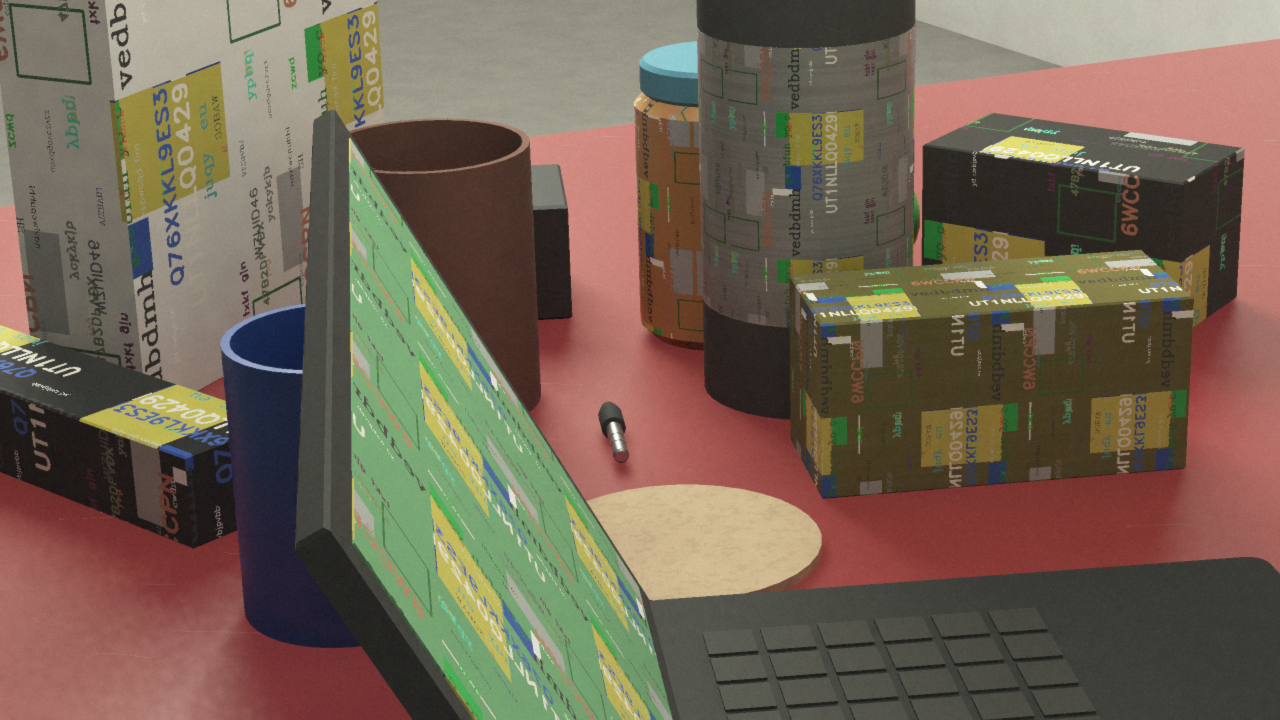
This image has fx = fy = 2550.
I'm trying to tell which is farther from the camera, the spot at pixel (1003, 166) or the coaster at (709, 539). -> the spot at pixel (1003, 166)
How much larger is the depth of the spot at pixel (1203, 161) than that of the box at (988, 372)? -> 6.6 inches
Out of the spot at pixel (1097, 141) and the spot at pixel (409, 217), which is closer in? -> the spot at pixel (409, 217)
How big is the depth gap between the plug at (614, 430) and the spot at pixel (932, 606)? -> 6.6 inches
